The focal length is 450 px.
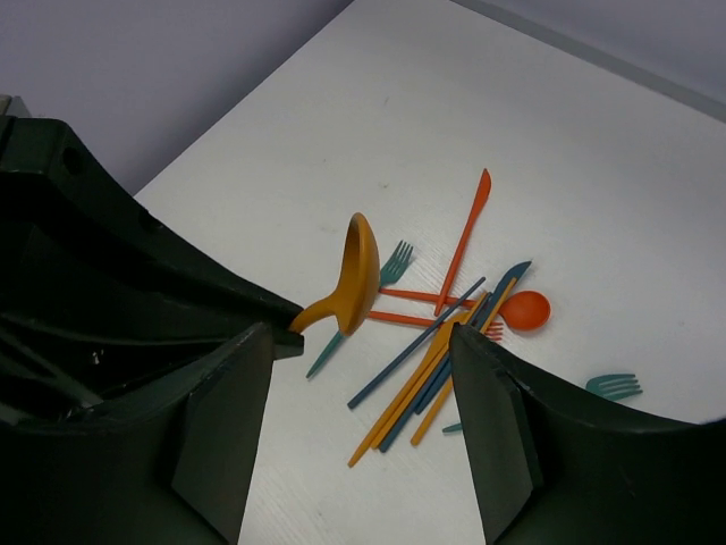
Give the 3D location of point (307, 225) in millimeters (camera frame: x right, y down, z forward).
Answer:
(-63, -56, 551)

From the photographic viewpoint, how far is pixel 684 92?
497 mm

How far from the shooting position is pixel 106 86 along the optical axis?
57.4 centimetres

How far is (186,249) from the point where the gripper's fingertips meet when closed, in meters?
0.072

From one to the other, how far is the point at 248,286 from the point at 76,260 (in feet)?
0.226

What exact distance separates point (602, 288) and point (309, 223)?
13.00 inches

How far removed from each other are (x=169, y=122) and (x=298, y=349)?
1.940 ft

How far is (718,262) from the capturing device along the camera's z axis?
415 millimetres

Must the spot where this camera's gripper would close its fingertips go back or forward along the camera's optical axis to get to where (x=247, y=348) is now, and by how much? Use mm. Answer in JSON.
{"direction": "back", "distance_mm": 29}

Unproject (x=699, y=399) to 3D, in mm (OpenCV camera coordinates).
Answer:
(290, 109, 376)

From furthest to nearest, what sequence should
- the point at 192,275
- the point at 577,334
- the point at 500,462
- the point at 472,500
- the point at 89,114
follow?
the point at 89,114 > the point at 577,334 > the point at 472,500 > the point at 192,275 > the point at 500,462

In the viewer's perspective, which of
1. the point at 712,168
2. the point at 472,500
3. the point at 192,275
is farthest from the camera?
the point at 712,168

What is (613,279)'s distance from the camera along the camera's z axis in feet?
1.420

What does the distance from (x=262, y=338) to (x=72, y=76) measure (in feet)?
1.896

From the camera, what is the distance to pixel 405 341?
46.1 centimetres

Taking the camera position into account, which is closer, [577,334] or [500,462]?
[500,462]

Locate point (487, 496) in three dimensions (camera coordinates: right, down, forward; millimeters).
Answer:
(30, 53, 104)

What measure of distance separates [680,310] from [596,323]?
7.3 cm

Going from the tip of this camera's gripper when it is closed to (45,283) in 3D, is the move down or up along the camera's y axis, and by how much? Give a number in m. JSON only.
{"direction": "up", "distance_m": 0.018}

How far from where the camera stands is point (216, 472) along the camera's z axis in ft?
0.310

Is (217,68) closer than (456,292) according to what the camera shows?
No

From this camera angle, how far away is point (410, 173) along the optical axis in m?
0.543

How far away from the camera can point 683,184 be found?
17.82 inches

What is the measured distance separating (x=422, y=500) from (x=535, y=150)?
0.391m

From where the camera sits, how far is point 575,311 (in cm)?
43.0

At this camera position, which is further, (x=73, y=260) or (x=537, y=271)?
(x=537, y=271)

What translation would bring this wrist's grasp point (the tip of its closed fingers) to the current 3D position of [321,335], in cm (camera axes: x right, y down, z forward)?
(-4.1, 5.0, 33.9)
